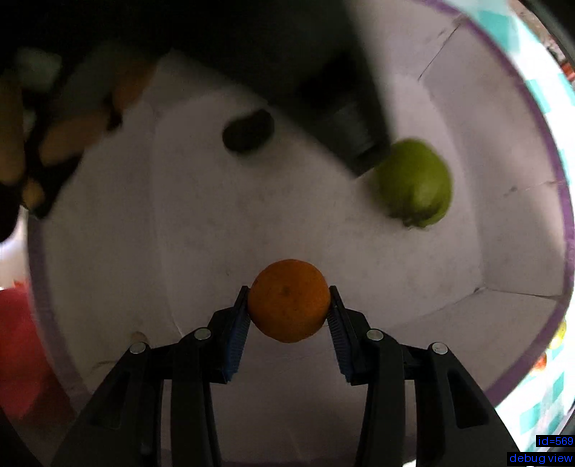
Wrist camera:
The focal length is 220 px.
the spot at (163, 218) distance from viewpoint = 0.162 m
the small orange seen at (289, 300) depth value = 0.098 m
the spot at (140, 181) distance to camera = 0.163 m
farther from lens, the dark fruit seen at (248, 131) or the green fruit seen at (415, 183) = The dark fruit
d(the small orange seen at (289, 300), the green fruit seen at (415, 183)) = 0.094 m
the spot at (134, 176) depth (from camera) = 0.163 m
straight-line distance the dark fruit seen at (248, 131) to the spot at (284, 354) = 0.176 m
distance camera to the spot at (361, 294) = 0.155 m
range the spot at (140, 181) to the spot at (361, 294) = 0.210 m
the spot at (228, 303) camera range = 0.156 m
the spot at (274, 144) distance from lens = 0.163 m
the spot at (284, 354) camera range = 0.153 m
